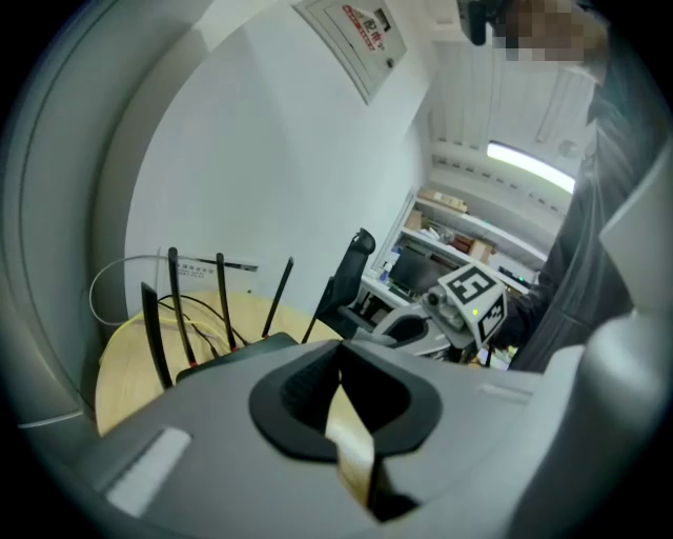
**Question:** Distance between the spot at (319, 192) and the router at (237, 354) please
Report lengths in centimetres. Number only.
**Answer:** 56

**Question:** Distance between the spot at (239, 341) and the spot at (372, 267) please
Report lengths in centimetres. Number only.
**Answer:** 176

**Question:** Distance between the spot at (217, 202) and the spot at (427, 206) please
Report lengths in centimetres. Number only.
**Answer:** 200

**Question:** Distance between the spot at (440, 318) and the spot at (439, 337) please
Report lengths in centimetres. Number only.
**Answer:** 3

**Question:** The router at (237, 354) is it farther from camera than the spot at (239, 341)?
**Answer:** nope

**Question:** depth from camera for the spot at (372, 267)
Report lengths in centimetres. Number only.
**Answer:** 193

